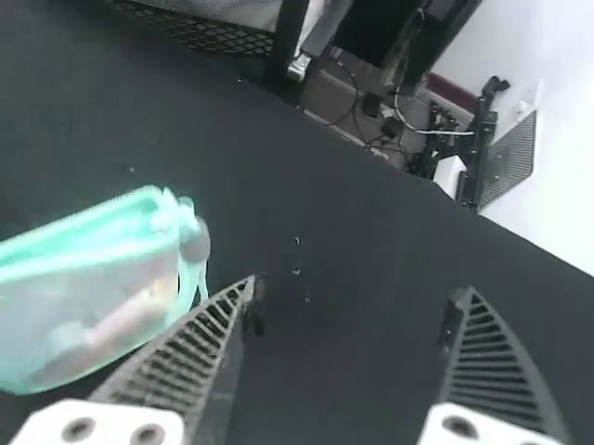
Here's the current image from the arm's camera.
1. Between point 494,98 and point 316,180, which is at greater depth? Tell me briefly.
Point 494,98, I'd say.
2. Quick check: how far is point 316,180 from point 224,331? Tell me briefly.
Just about 380 millimetres.
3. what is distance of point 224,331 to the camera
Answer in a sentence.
It's about 105 millimetres away.
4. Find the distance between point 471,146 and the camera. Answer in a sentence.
Its depth is about 1299 millimetres.
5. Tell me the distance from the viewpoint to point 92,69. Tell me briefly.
Looks like 468 millimetres.
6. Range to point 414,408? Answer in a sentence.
That's 389 millimetres.
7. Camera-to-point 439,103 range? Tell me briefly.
Close to 1517 millimetres.
